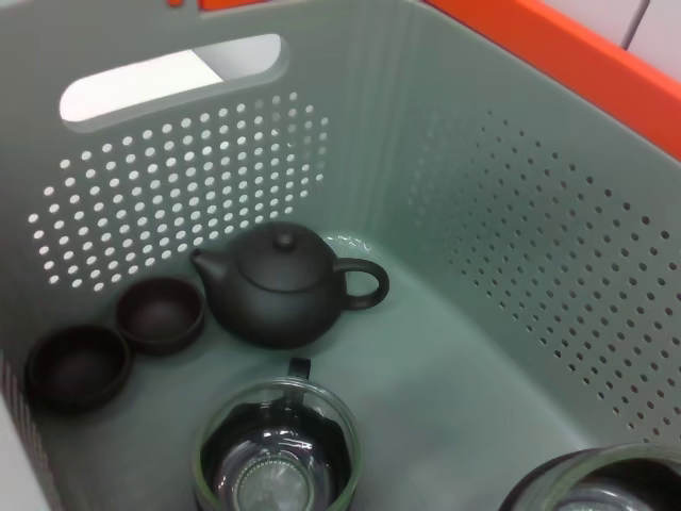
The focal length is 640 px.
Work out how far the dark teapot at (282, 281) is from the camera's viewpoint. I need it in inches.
Roughly 12.8 in.
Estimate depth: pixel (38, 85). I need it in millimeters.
Roughly 257 mm.
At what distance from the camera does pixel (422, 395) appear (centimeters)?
Roughly 34.7 cm.
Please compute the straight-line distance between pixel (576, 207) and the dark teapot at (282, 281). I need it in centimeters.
Roughly 14.4 cm.
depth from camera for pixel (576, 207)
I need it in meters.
Roughly 0.289 m.
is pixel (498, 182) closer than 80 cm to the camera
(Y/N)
Y.
